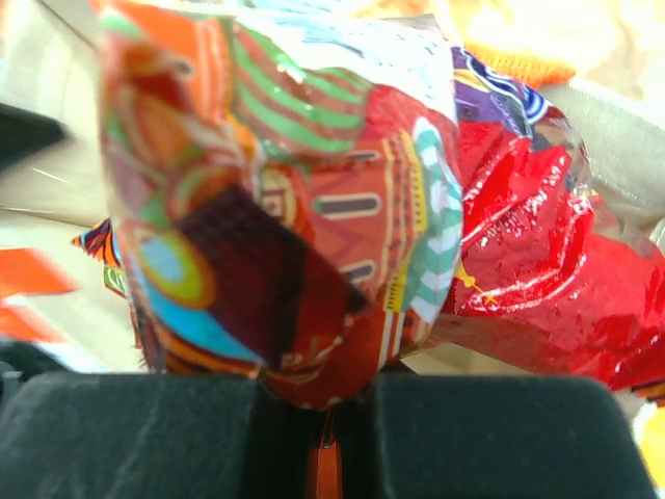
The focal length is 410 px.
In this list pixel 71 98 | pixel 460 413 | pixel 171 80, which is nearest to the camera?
pixel 460 413

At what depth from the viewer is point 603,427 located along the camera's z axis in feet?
0.103

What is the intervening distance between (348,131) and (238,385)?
0.045m

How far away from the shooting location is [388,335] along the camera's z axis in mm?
73

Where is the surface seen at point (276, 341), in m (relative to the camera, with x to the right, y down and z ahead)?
(-0.009, 0.014, 0.065)

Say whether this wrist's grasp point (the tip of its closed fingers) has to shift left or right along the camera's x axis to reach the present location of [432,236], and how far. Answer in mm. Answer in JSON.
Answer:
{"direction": "right", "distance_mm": 19}

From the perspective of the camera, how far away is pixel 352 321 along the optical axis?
68 mm

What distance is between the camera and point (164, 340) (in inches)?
2.55

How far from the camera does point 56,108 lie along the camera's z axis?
22.5 centimetres

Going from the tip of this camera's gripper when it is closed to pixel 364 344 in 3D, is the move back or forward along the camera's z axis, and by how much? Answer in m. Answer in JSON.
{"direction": "back", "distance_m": 0.078}

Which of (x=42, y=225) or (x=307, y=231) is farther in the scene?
(x=42, y=225)

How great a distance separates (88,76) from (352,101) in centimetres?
22.3

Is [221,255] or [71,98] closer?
[221,255]

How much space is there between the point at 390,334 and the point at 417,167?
3.0 centimetres

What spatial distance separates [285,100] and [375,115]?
0.016 m

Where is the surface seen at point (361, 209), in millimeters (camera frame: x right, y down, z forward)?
(5, -7, 66)

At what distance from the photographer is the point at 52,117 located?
22.5 centimetres

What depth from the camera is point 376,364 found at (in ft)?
0.241

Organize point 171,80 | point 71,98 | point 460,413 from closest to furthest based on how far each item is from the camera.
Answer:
point 460,413, point 171,80, point 71,98

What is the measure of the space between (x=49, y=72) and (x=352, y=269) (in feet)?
0.782

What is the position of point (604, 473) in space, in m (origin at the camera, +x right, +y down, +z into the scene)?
(0.020, 0.016, 0.029)

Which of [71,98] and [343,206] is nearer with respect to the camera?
[343,206]

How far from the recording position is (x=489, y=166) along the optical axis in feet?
0.345

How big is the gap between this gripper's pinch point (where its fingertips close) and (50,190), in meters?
0.198

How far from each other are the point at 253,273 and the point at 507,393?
3.9 centimetres

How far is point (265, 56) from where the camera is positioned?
0.202 ft

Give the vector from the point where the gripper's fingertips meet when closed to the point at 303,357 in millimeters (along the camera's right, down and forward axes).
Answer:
(-3, -2, -82)
